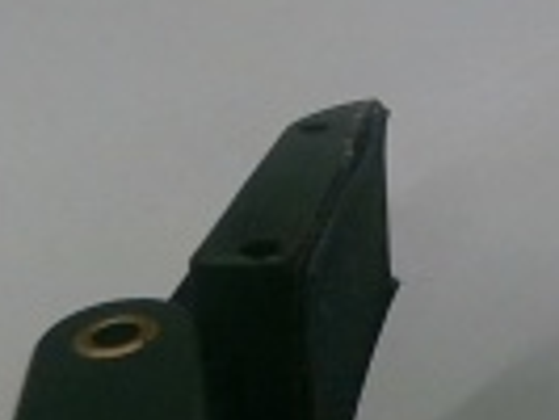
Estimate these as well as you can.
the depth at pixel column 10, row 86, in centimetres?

17.0 centimetres

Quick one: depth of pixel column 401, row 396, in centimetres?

12.6 centimetres

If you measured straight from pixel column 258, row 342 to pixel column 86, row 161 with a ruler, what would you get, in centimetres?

9.1 centimetres

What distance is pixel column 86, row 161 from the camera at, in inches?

6.2 inches

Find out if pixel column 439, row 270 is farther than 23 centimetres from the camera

no

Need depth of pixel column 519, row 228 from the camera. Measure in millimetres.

139 millimetres

